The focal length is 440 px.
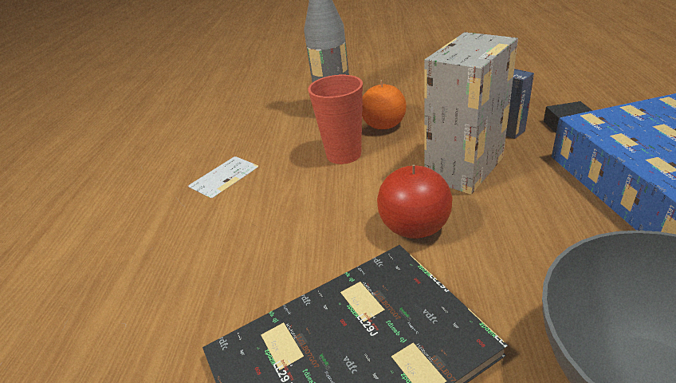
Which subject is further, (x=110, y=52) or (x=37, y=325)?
(x=110, y=52)

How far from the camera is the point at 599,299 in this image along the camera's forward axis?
0.36m

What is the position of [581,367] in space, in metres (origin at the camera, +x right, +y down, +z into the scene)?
(0.181, 0.130, 0.328)

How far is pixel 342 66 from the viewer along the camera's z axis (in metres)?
0.67

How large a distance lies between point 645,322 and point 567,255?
0.09 meters

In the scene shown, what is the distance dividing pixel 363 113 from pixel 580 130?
285 millimetres

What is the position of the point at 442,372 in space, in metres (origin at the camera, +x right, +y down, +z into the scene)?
(0.079, 0.137, 0.334)

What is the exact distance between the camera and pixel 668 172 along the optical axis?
424 mm

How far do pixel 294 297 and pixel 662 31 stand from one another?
2.914 ft

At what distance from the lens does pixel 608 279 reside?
0.36 meters

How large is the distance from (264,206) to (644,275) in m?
0.39

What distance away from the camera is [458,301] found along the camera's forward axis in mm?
384

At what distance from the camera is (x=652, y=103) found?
53.0 cm

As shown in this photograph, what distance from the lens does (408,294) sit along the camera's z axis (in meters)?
0.40

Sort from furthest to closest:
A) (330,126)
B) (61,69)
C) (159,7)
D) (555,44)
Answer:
(159,7), (61,69), (555,44), (330,126)

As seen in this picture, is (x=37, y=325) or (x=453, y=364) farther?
(x=37, y=325)

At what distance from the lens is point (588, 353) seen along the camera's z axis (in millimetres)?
341

